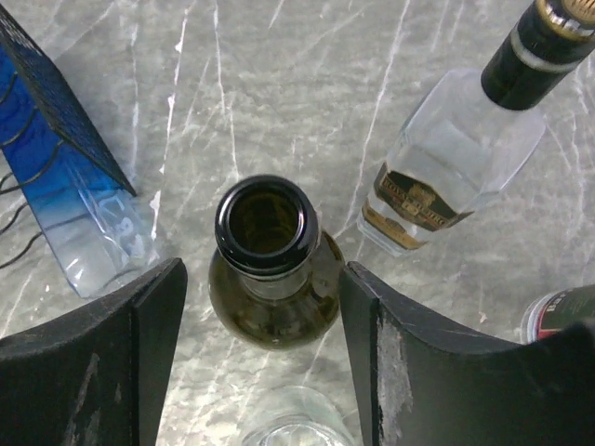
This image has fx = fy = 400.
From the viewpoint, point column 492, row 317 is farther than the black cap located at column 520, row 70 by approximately 22.0 cm.
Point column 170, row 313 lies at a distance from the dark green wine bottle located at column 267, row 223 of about 4.6 cm.
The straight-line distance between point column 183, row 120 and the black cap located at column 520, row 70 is 35.3 cm.
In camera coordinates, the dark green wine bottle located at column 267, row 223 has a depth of 11.9 cm.
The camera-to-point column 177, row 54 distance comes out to 46.5 cm.
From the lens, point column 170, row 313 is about 13.2 cm away.
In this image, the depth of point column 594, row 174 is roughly 43.1 cm.
